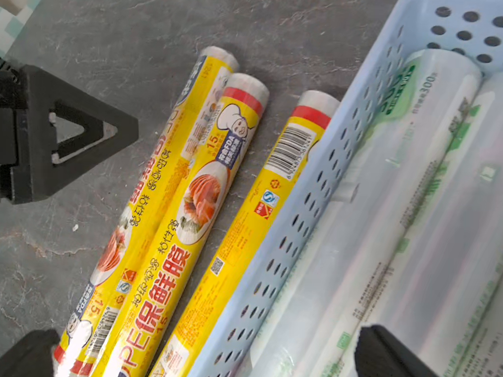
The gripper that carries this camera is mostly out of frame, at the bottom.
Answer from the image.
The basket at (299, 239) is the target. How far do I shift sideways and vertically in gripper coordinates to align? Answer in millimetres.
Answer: right by 64 mm, down by 53 mm
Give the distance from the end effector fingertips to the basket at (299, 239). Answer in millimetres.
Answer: roughly 144 mm
